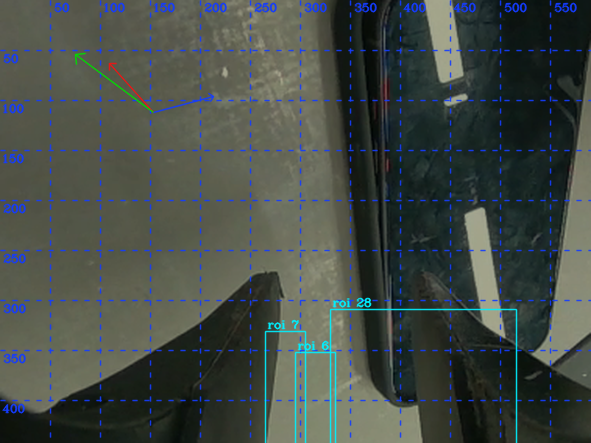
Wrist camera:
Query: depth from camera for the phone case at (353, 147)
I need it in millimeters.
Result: 175 millimetres
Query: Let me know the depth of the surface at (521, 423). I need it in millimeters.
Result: 59 millimetres
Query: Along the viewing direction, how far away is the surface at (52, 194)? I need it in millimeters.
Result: 146 millimetres
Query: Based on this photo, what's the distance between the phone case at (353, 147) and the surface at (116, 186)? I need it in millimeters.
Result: 66 millimetres
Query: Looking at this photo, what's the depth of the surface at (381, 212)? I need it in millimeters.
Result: 179 millimetres
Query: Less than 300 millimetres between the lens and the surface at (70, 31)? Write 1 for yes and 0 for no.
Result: 1
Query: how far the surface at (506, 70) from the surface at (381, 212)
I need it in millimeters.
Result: 54 millimetres
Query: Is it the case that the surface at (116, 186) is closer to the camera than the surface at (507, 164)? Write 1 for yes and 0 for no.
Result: 1
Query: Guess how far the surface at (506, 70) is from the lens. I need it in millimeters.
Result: 170 millimetres
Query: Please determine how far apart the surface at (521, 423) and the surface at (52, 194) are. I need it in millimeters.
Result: 121 millimetres
